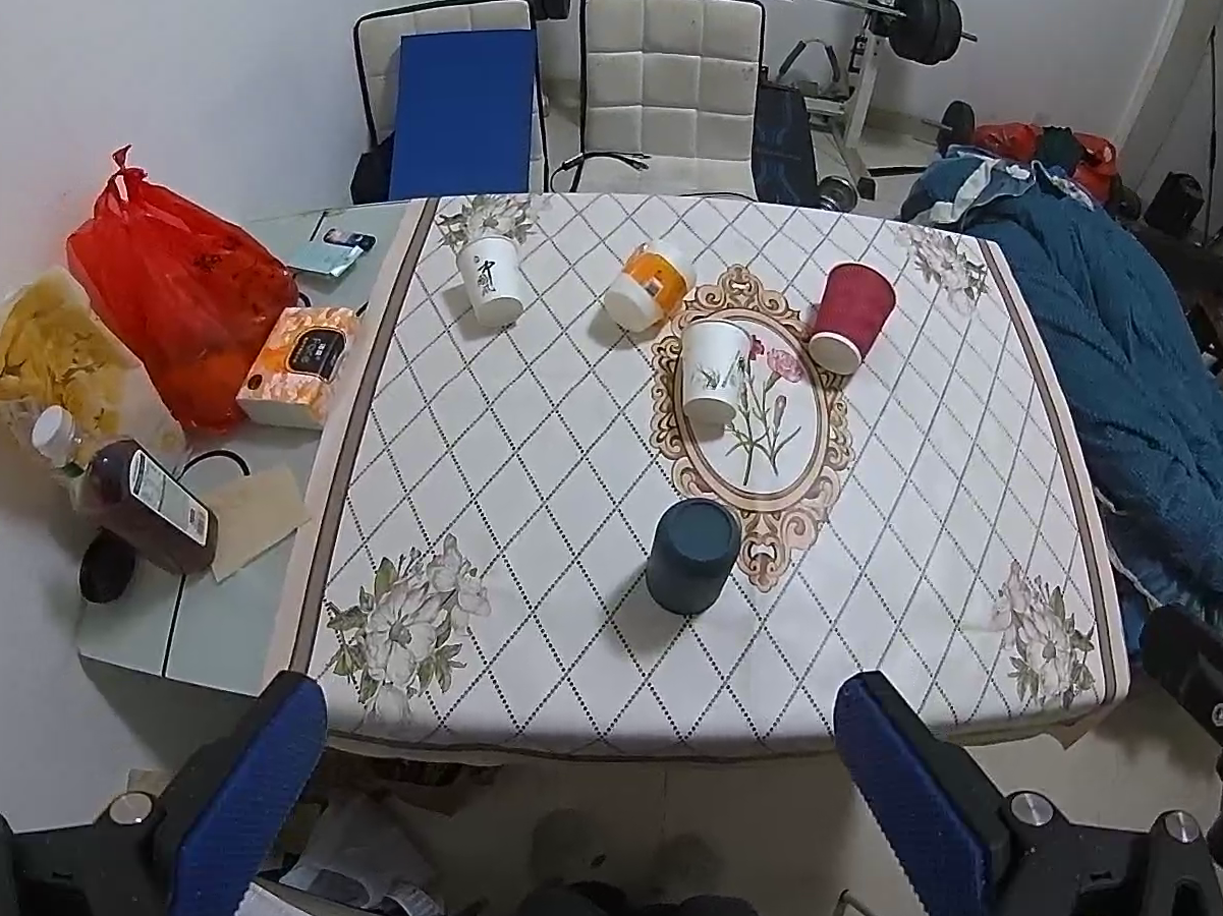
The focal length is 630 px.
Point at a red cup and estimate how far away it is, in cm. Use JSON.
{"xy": [857, 299], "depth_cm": 61.4}
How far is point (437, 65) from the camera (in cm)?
107.6
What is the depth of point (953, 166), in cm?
150.3
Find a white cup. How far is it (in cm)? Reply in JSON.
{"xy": [711, 345], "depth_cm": 59.6}
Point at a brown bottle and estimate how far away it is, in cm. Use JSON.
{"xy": [127, 493], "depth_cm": 43.6}
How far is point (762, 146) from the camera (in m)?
1.76
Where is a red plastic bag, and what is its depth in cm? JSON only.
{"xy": [178, 281], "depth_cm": 54.9}
